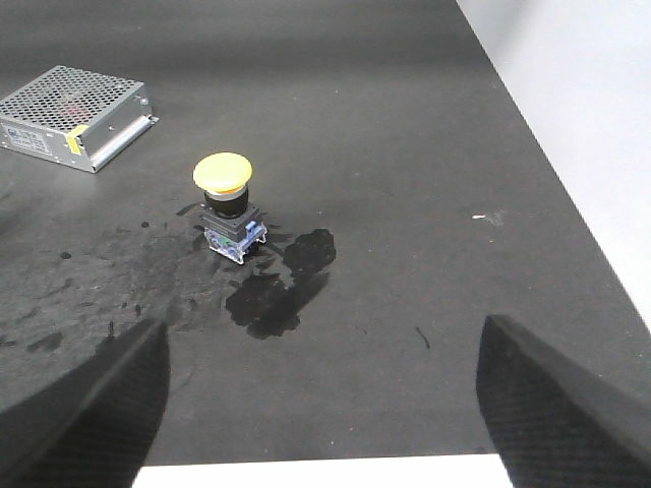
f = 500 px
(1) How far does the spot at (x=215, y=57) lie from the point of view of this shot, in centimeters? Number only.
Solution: 63.3
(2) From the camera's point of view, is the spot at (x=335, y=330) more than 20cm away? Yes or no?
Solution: yes
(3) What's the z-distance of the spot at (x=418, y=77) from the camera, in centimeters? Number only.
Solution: 60.5
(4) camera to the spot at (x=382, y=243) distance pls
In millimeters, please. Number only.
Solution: 401
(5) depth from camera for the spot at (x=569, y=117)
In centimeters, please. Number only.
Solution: 42.7
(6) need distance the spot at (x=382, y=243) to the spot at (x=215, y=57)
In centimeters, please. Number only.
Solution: 37.3
